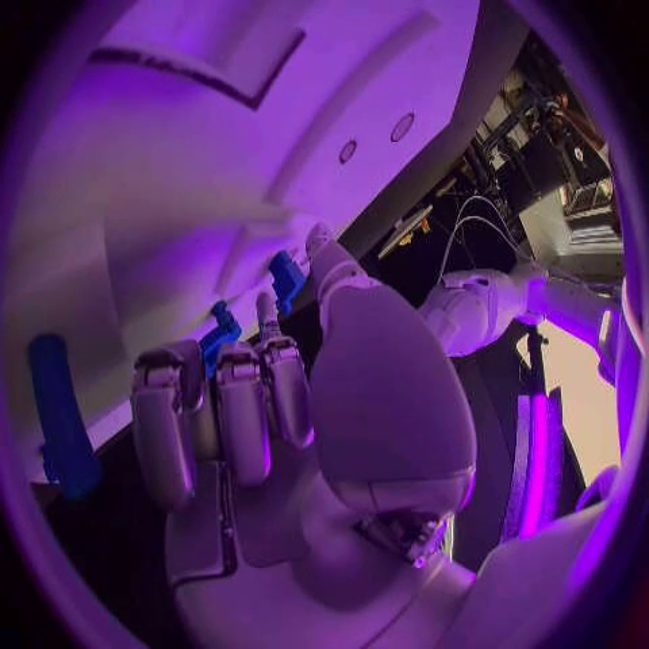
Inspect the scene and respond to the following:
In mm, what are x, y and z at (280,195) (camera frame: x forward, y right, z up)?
(86, -21, 55)

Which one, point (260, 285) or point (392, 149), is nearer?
point (392, 149)

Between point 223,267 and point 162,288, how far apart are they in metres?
0.039

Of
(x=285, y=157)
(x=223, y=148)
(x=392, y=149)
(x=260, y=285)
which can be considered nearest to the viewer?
(x=223, y=148)

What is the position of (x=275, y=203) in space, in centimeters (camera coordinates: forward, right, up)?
(9.0, -2.4, 5.3)

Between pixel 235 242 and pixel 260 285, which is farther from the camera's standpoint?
pixel 260 285

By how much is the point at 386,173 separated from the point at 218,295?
0.175 metres

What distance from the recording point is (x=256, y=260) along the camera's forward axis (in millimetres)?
120

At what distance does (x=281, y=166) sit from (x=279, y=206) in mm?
22

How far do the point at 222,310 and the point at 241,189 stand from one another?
8.6 cm

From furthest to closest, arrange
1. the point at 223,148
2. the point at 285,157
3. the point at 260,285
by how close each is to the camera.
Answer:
1. the point at 260,285
2. the point at 285,157
3. the point at 223,148

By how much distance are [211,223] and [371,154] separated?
0.107 m

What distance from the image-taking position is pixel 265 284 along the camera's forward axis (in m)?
0.163

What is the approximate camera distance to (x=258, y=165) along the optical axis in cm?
6.4

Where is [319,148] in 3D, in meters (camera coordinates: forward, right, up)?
(0.071, 0.000, 0.068)

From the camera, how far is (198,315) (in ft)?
0.389

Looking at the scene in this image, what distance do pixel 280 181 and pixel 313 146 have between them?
2.1 centimetres

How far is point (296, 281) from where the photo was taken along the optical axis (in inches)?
4.85

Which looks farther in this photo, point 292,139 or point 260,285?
point 260,285

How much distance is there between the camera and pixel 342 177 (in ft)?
0.354

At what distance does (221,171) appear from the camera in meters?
0.054

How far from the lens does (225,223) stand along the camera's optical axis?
0.253 ft

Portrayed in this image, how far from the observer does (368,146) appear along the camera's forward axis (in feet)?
0.300
